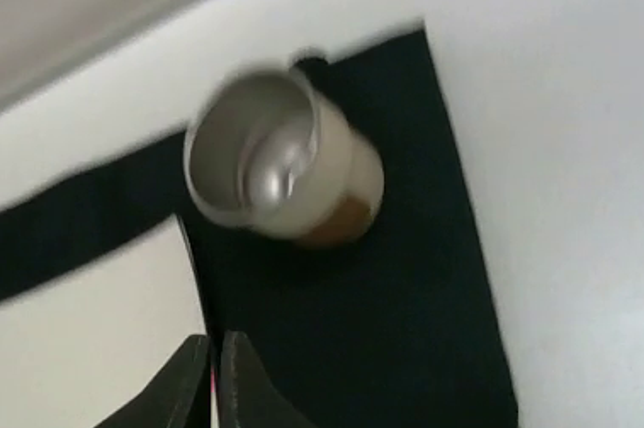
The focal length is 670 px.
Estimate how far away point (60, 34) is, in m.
0.55
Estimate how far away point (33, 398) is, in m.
0.45
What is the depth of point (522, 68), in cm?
33.9
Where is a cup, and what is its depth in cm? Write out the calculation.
Pixel: (279, 163)
Endpoints: (209, 100), (349, 241)
Size in the image = √((349 − 209)² + (241 − 100)²) = 199 px
Real size ≈ 10.1 cm
Depth = focal length × real size / size in the image = 670 × 10.1 / 199 = 34.0 cm
